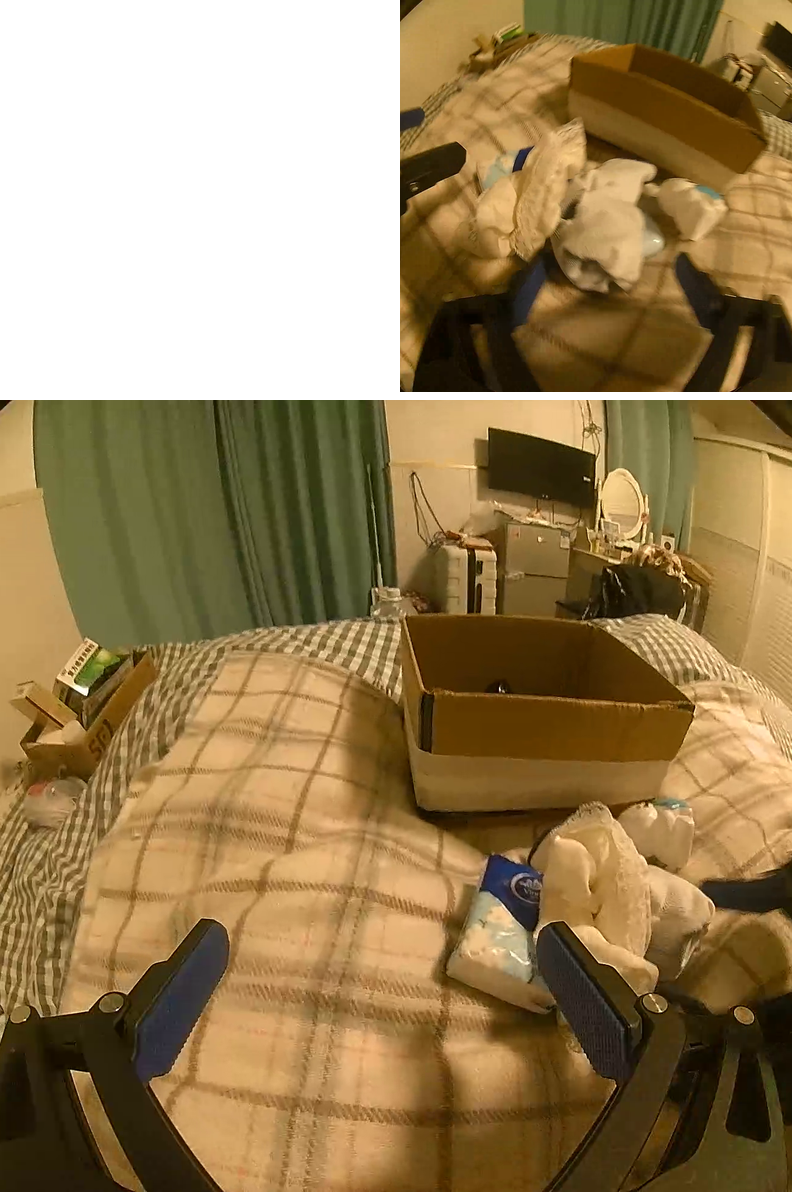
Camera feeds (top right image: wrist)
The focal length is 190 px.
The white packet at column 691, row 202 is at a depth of 13.1 cm.
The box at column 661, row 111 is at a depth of 15.0 cm.
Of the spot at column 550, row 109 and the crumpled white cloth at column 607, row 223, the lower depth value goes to the crumpled white cloth at column 607, row 223.
